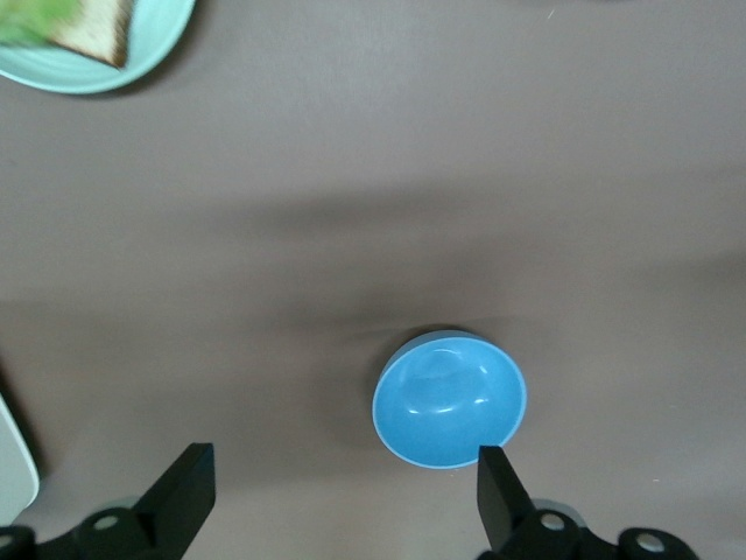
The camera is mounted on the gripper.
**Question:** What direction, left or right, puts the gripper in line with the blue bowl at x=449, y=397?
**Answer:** I'm going with right.

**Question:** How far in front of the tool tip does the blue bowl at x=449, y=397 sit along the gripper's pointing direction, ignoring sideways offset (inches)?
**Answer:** I'd say 10.4 inches.

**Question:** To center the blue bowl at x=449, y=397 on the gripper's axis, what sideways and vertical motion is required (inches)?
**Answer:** To center the blue bowl at x=449, y=397 on the tool axis, the gripper moves 3.1 inches right and 2.7 inches down.

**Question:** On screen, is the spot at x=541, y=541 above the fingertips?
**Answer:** No.

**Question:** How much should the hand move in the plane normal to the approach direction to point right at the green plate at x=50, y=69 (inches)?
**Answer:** The gripper should go 8.7 inches left and 7.9 inches up.

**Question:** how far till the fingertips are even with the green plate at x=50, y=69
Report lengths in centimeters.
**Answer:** Approximately 17.0 centimeters.

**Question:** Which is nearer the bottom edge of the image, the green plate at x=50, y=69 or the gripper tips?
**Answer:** The gripper tips are nearer the bottom of the image than the green plate at x=50, y=69.

